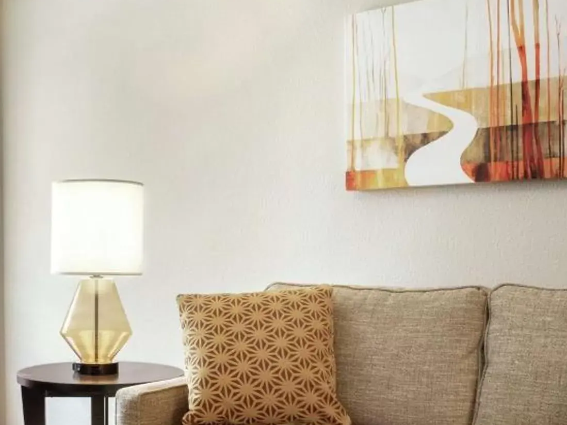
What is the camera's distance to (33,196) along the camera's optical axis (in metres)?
4.30

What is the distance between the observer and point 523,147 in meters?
2.96

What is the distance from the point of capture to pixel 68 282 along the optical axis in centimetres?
413

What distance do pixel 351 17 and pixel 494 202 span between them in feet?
2.81

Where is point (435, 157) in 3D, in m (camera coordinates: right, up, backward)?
(0.49, 0.18, -3.11)

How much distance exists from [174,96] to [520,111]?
149 cm

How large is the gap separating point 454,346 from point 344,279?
648mm

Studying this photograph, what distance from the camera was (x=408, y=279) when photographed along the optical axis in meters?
3.19

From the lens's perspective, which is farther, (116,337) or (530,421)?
(116,337)

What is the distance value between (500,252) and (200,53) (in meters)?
1.51

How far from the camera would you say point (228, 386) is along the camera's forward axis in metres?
2.65

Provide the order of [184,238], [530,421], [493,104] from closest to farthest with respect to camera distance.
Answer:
[530,421] < [493,104] < [184,238]

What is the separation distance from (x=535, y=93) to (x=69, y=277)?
7.46 ft

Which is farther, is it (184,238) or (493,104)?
(184,238)

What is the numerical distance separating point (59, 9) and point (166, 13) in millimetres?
705

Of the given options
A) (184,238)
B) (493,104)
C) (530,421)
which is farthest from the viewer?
(184,238)

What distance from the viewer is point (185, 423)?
8.72 ft

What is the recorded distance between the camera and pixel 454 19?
3.10 metres

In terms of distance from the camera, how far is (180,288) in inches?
148

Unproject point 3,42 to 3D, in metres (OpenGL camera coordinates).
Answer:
(-1.46, 0.89, -4.47)

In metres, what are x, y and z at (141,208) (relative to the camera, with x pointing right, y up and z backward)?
(-0.55, 0.02, -3.33)

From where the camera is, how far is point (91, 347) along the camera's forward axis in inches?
125
